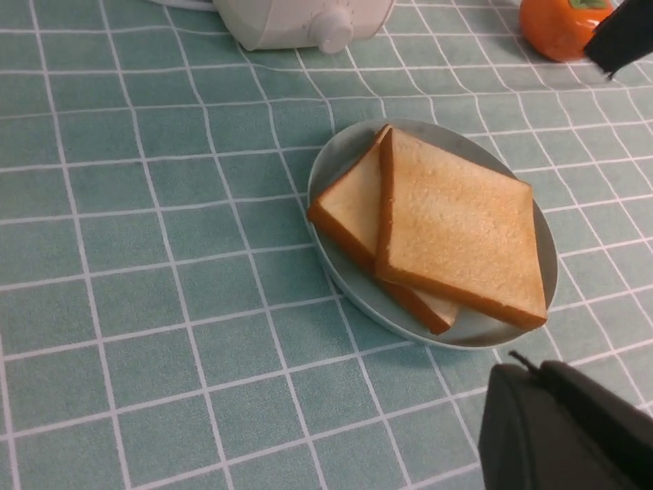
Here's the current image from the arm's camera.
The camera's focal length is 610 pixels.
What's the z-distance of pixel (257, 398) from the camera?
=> 33.7 cm.
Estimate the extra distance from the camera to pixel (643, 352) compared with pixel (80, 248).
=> 11.6 cm.
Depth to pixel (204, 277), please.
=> 35.7 cm.
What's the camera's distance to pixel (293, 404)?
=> 34.5 cm.
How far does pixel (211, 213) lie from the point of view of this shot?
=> 38.0 cm.
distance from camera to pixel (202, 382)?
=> 32.8 cm.
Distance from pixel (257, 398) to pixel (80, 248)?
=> 12.9 cm.
